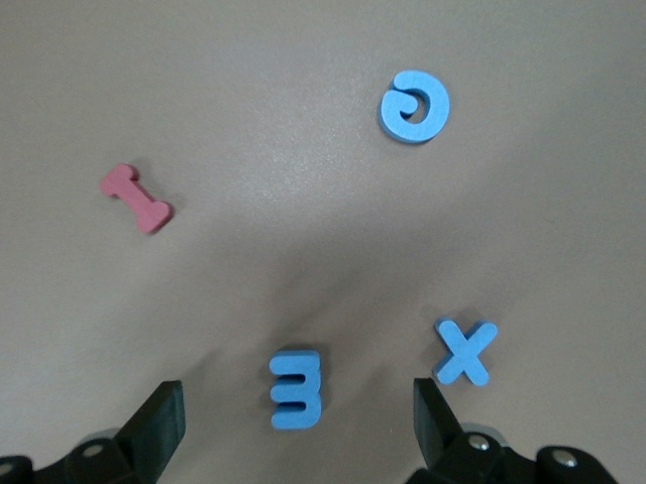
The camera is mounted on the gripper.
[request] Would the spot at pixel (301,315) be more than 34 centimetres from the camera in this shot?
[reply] No
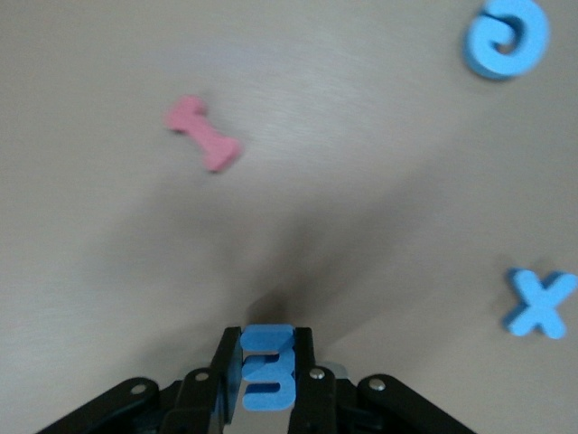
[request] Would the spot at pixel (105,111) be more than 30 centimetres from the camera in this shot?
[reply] No
